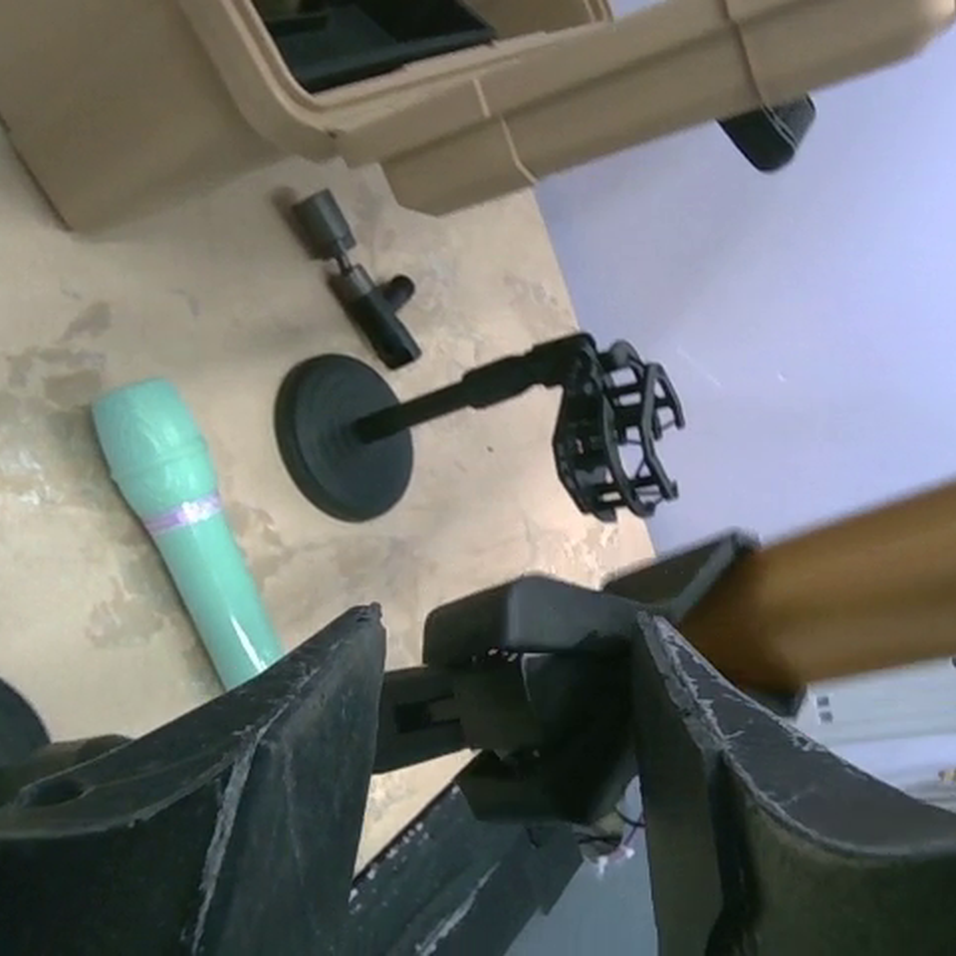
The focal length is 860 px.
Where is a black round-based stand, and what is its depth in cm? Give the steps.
Position in the image: (349, 473)
Edges: (315, 357), (371, 519)
Apparent span = √((371 - 315)² + (519 - 357)²) = 171 px
Actual span ≈ 10.8 cm
Distance = focal length · actual span / apparent span = 860 · 10.8 / 171 = 54.3 cm
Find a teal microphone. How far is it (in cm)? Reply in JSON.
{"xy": [144, 419], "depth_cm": 39.5}
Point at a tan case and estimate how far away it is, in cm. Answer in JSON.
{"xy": [150, 100], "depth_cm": 35.6}
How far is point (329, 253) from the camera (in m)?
0.569
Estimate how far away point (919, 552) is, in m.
0.149
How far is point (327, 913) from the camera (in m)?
0.108
